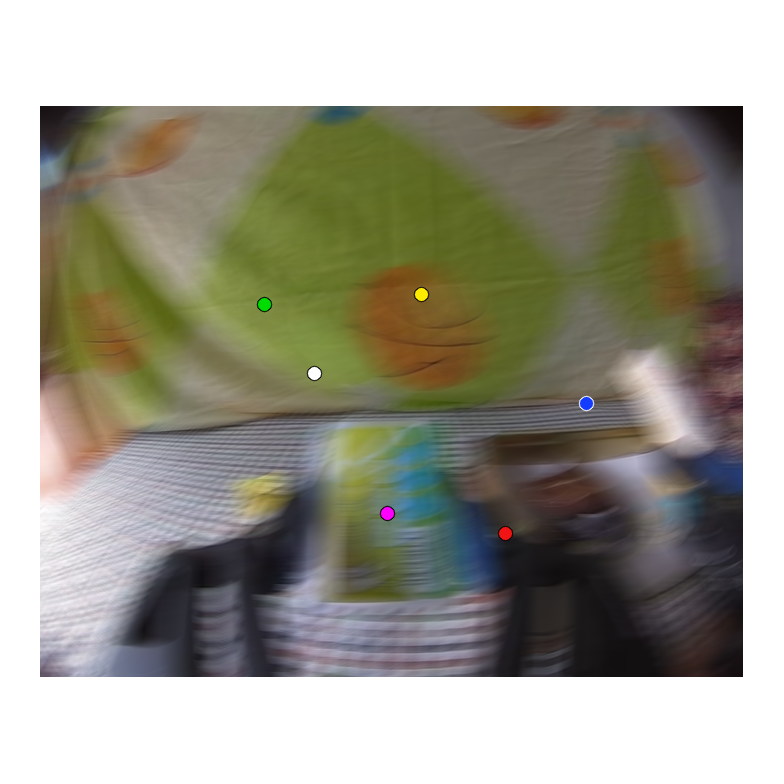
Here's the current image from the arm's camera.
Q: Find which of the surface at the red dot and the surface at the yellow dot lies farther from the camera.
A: The surface at the yellow dot
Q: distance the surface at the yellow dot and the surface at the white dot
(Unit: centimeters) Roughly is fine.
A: About 18 cm
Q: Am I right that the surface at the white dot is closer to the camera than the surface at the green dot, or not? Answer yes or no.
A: No
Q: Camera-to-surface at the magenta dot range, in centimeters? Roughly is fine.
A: About 9 cm
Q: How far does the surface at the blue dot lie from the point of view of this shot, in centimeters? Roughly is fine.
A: About 39 cm
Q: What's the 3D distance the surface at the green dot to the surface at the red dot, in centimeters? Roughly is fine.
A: About 34 cm
